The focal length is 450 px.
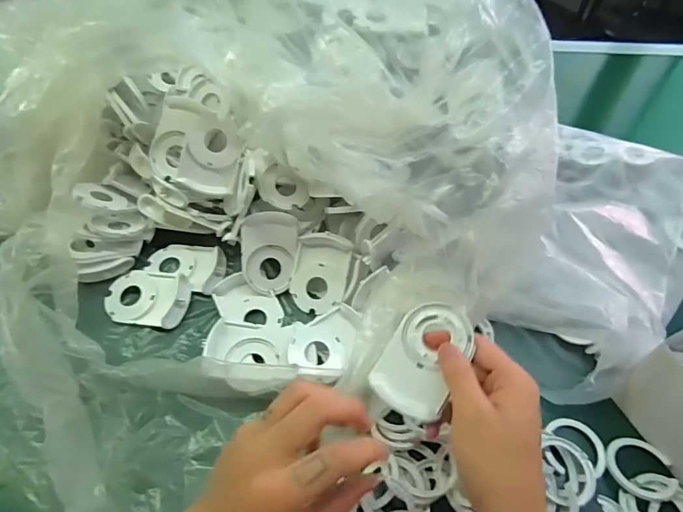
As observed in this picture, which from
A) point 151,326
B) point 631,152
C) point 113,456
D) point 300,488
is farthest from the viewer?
point 631,152

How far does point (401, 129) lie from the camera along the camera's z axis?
16.32 inches

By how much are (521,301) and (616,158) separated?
0.674ft

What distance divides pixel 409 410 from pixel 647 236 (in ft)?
1.005

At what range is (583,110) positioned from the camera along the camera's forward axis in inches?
93.48

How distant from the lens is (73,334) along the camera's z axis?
0.417 metres

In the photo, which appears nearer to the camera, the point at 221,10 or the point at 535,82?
the point at 535,82

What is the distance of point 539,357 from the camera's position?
0.437 m

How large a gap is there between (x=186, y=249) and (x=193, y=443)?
21.3 cm

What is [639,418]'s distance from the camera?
39.5 cm

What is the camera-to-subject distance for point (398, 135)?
413 mm

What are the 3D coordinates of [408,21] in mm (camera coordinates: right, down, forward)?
(73, -254, 488)

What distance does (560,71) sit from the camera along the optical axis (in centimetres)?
239.7

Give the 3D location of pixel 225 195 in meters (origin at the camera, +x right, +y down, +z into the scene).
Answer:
(-0.123, -0.064, 0.481)

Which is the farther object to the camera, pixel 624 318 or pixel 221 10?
pixel 221 10

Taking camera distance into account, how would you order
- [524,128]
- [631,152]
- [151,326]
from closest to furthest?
[524,128] < [151,326] < [631,152]

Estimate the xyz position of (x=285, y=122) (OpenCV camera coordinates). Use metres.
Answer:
(-0.050, -0.119, 0.402)

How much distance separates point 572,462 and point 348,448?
0.230 meters

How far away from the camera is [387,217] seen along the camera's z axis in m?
0.419

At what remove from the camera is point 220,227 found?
1.591ft

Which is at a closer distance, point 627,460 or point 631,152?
point 627,460

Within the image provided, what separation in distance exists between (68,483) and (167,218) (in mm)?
267

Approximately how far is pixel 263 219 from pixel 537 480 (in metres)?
0.330
